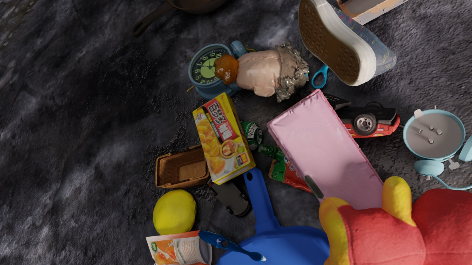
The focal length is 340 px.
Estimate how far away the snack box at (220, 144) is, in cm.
59.0
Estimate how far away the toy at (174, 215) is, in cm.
64.1
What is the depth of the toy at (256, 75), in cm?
61.1
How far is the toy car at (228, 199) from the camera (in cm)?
60.1
